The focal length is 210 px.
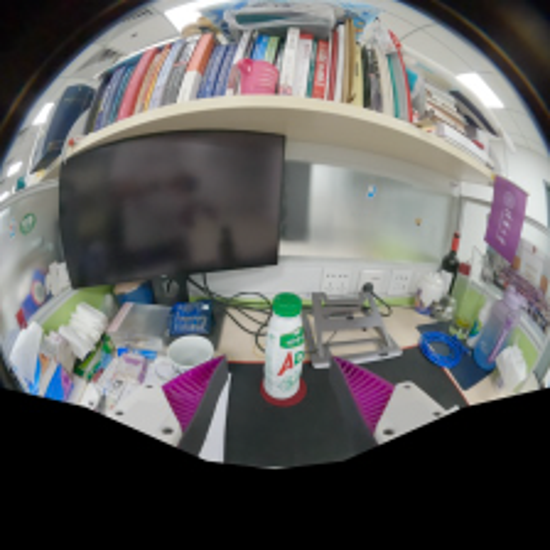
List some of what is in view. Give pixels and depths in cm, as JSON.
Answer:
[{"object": "bottle", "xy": [286, 349], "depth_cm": 29.2}, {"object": "bench", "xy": [244, 344], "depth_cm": 48.8}, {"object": "green cap", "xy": [286, 308], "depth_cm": 28.1}, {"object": "blue basket", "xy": [187, 317], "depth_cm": 49.8}, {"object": "dark monitor", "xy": [168, 202], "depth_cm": 38.9}]

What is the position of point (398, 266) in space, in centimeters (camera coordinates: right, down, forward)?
(39.7, -2.4, 61.4)

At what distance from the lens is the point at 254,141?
40.3 centimetres

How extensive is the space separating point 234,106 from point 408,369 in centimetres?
62.4

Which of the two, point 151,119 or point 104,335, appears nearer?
point 151,119

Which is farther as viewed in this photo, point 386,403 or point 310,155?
point 310,155

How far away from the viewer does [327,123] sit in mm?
317

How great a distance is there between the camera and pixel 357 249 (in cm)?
61.2

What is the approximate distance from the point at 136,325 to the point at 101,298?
0.191 metres

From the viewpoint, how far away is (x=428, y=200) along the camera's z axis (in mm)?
554

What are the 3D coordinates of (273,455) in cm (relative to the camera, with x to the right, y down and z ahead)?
(-0.4, 27.8, 23.7)

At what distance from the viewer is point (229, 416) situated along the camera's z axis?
303 mm

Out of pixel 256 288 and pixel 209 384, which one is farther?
pixel 256 288

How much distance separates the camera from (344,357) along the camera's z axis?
435mm

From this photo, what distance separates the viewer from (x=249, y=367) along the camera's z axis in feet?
1.382

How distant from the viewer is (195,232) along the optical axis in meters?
0.439

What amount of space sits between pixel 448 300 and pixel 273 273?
1.847 feet

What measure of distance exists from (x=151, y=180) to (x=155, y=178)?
0.46 inches
